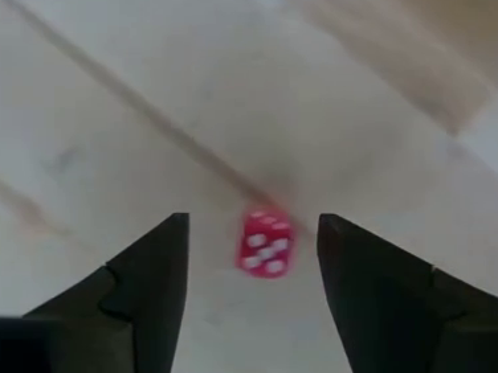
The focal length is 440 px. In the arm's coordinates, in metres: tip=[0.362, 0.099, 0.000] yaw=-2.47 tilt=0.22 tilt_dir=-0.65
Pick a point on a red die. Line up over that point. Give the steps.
Red die: pixel (264, 251)
Spot straight below the gripper: (257, 217)
Gap right in the picture ≈ 0.002 m
Gap up in the picture ≈ -0.010 m
Picture right, in the arm's axes = (cos(yaw), sin(yaw)) = (cos(-2.47), sin(-2.47)) = (-0.783, -0.622)
Picture up, in the arm's axes = (-sin(yaw), cos(yaw)) = (0.622, -0.783)
Move = gap right × picture right + gap up × picture up = 0.002 × (-0.783, -0.622) + (-0.010) × (0.622, -0.783) = (-0.008, 0.007) m
Target = tip + move = (0.362, 0.099) + (-0.008, 0.007) = (0.354, 0.106) m
Length of the move = √((-0.008)² + 0.007²) = 0.011 m
Lined up before moving (within 0.02 m)? 0.011 < 0.02, so yes
